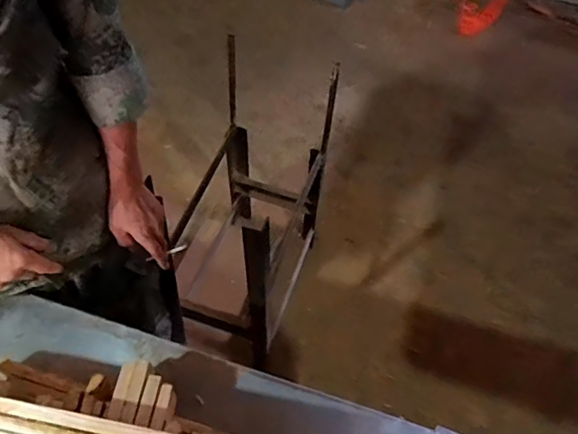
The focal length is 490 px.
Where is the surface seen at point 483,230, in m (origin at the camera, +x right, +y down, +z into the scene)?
(0.684, 0.047, 1.709)

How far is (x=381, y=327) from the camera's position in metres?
1.471

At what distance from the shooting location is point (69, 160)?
67.3cm

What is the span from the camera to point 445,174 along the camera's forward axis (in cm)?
180.9

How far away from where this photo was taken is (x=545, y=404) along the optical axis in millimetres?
1390

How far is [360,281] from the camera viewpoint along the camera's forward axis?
1.559 metres

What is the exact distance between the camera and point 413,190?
1.788 m

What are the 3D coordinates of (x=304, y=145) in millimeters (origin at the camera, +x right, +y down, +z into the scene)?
(62, -293, 1985)

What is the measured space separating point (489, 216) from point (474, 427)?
0.737 metres

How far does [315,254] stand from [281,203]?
206 millimetres

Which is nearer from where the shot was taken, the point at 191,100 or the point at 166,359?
the point at 166,359

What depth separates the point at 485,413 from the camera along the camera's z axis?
52.89 inches

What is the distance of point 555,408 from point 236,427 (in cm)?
110.7

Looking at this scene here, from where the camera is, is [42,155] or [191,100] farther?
[191,100]

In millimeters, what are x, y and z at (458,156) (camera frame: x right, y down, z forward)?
(626, -222, 1796)

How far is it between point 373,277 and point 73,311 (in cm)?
99.6

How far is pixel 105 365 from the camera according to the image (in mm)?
744

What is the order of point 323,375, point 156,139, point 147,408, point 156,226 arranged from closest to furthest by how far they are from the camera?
point 147,408 < point 156,226 < point 323,375 < point 156,139

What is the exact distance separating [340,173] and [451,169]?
1.352 ft

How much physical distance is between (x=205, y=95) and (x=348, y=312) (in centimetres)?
107.3

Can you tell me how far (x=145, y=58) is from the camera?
6.386ft

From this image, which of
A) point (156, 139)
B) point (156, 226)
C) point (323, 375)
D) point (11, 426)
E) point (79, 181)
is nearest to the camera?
point (11, 426)

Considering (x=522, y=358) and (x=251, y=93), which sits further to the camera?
(x=251, y=93)
